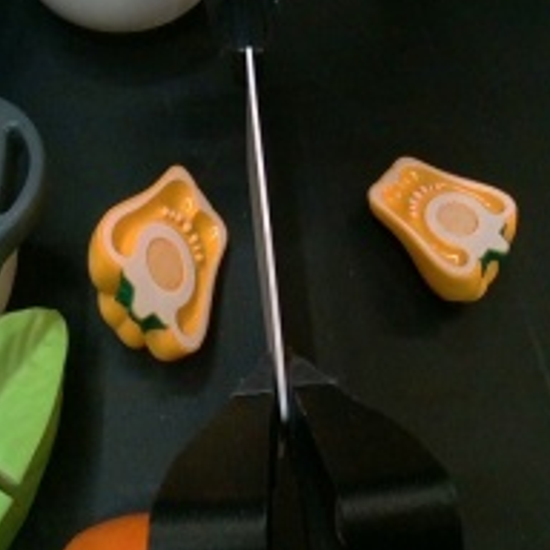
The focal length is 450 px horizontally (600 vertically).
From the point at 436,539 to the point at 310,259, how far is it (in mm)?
147

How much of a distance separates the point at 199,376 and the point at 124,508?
0.05m

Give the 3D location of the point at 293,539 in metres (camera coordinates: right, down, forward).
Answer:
(0.007, 0.070, 0.154)

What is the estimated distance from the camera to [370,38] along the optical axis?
29.0cm

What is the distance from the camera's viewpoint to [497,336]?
0.20 meters

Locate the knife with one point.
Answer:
(262, 207)

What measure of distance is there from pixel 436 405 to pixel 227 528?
138 millimetres

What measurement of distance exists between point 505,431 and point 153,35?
24.1 centimetres

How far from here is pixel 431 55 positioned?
28.7 cm

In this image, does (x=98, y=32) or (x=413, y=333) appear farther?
(x=98, y=32)

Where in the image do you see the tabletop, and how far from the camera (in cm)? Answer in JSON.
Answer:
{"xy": [362, 78], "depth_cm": 27.2}

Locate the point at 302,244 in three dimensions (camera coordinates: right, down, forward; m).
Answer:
(0.013, -0.010, 0.215)

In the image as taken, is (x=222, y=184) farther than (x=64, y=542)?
Yes

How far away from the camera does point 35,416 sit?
13.8 cm

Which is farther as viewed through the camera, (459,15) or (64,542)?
(459,15)

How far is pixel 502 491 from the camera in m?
0.17

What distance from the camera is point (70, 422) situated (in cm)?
16.9

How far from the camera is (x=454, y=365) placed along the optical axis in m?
0.20

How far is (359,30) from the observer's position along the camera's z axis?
292mm
